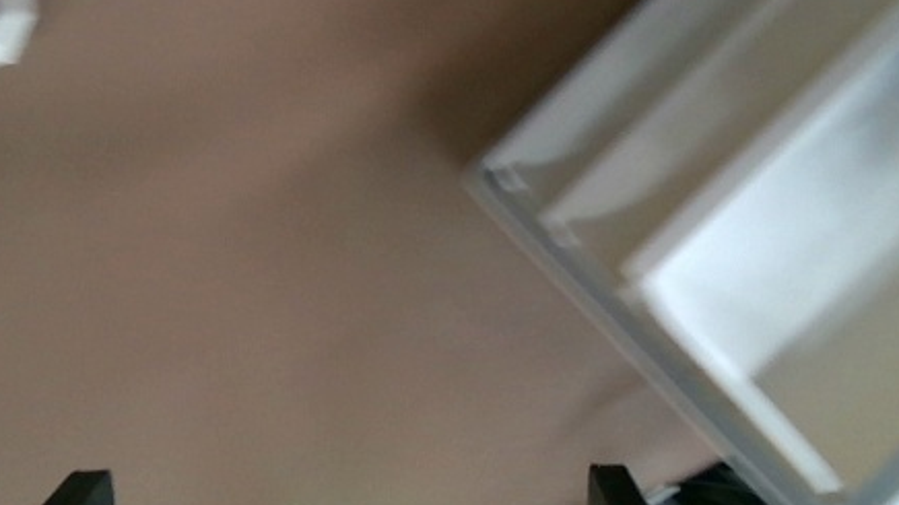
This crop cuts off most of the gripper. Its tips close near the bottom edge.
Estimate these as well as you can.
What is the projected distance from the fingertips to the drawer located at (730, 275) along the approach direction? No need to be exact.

Approx. 21 cm.

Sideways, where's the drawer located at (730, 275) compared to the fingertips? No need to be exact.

Right 16 cm.

